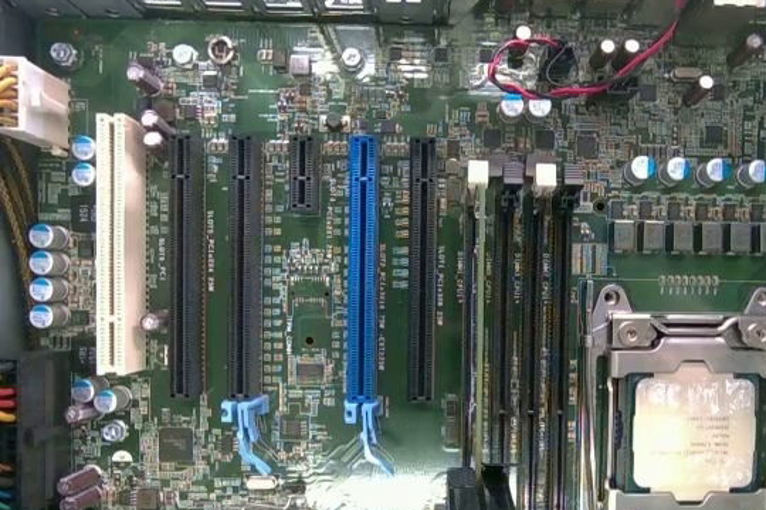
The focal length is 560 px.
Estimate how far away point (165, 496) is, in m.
0.199
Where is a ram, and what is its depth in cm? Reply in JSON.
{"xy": [481, 319], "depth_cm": 19.6}
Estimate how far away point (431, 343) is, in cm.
19.7
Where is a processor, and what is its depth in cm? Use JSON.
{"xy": [695, 437], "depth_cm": 19.6}
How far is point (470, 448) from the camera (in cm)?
20.0
